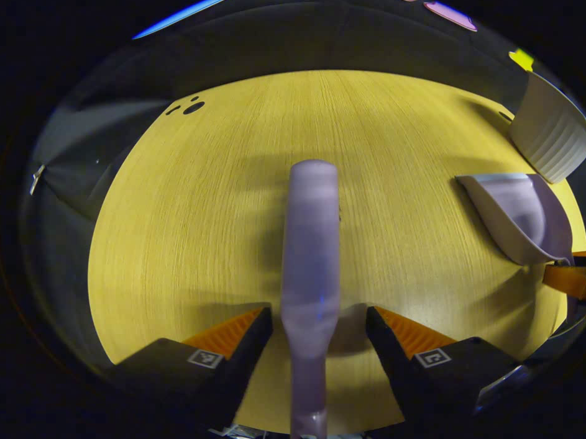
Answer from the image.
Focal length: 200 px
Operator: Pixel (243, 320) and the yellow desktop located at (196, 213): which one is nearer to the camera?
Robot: pixel (243, 320)
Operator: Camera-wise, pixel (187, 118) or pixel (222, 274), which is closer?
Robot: pixel (222, 274)
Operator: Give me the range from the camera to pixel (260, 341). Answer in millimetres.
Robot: 113
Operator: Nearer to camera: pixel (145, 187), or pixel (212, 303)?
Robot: pixel (212, 303)
